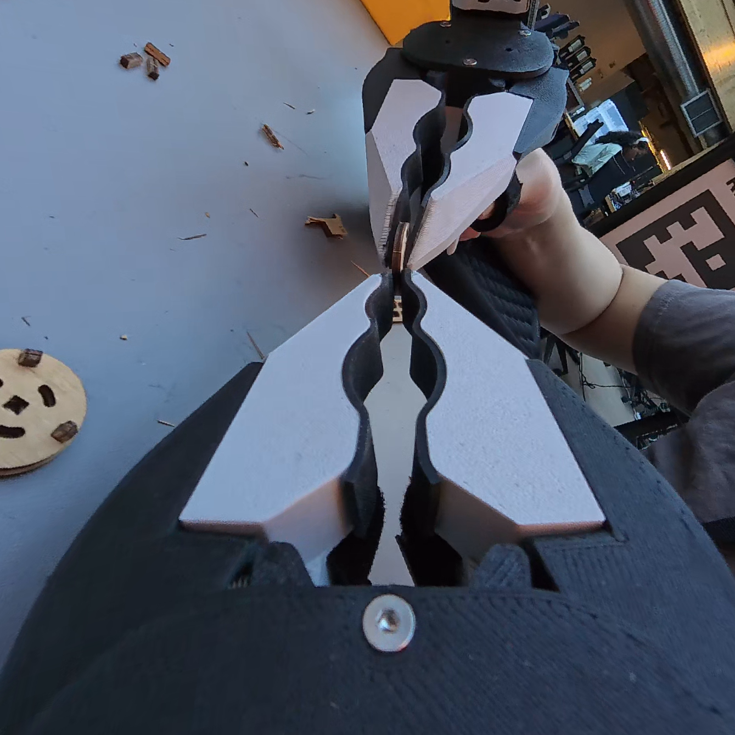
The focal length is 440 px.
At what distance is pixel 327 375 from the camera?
0.093m

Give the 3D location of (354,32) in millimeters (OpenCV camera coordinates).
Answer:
(-10, -284, 342)

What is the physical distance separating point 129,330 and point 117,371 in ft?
0.040

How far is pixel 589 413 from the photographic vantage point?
8.1cm

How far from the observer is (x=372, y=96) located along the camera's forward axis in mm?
182

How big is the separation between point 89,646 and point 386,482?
12.8 centimetres

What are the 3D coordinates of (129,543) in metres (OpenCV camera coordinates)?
(-0.033, 0.024, 0.069)

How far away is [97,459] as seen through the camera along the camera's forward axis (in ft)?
0.362

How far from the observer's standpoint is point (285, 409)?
0.283 feet

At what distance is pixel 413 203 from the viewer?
6.75 inches

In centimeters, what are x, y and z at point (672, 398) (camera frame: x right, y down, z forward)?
(26.9, 2.5, 37.2)

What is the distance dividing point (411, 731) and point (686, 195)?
0.823m

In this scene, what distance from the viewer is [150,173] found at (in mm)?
146

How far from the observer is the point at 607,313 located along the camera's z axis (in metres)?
0.384

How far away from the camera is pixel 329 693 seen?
0.164 feet

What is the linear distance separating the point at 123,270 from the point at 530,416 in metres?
0.116
